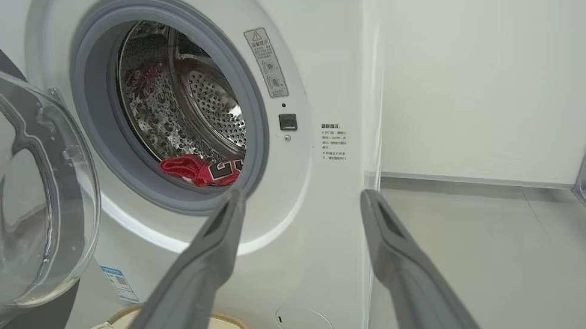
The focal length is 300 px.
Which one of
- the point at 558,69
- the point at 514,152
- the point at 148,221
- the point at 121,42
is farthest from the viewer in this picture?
the point at 514,152

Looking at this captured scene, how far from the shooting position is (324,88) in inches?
12.24

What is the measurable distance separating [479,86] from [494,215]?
378 millimetres

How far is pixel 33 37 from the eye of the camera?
40.0 cm

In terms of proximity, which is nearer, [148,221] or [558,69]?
[148,221]

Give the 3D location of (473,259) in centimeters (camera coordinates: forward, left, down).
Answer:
(72.0, -44.6, 23.3)

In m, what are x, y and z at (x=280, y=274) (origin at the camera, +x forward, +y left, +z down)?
(0.467, 0.020, 0.175)

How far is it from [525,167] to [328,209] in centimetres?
78.5

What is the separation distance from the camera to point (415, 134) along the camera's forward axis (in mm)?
900

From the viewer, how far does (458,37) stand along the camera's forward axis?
29.03 inches

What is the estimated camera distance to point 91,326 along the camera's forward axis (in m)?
0.644

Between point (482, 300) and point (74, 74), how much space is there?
2.810 feet

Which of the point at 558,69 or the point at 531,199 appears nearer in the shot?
the point at 558,69

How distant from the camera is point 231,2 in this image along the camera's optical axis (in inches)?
12.31

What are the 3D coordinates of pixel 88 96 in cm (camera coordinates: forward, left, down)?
(43.8, 30.7, -10.3)

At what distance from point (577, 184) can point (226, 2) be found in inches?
41.03

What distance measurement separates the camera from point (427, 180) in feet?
3.462

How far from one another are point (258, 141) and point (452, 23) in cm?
64.4

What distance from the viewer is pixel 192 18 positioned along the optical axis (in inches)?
12.93

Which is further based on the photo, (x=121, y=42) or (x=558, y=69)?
(x=558, y=69)

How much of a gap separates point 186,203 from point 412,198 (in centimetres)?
74.4

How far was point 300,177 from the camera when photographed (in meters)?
0.389

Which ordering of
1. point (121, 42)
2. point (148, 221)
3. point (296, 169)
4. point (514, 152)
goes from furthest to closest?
point (514, 152), point (148, 221), point (121, 42), point (296, 169)
